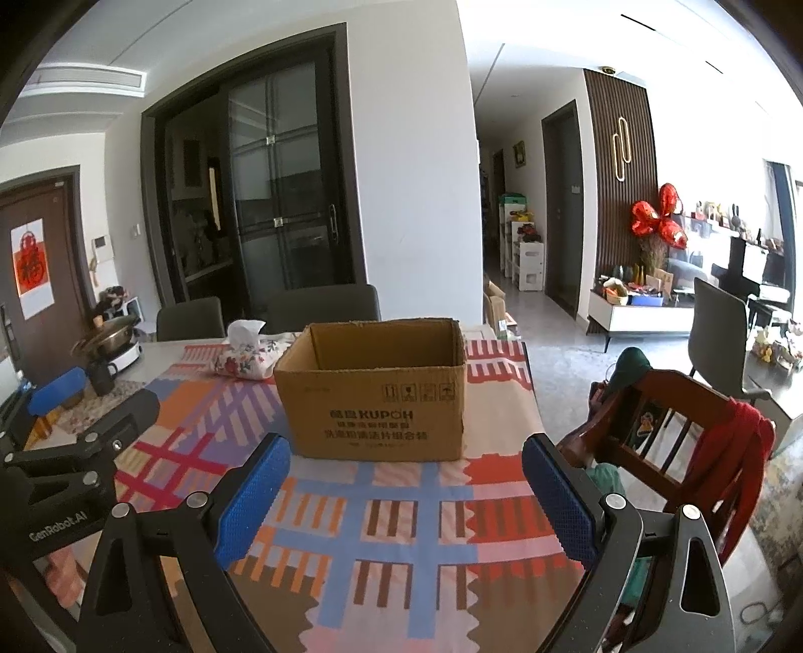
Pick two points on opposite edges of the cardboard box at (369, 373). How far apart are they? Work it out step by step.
Physical span ≈ 20.5 cm
Edge pixels: (369, 322), (369, 460)
Span in the image = 460 − 322 = 138 px
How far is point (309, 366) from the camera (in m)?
0.473
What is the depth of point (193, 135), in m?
1.952
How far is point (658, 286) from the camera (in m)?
1.857
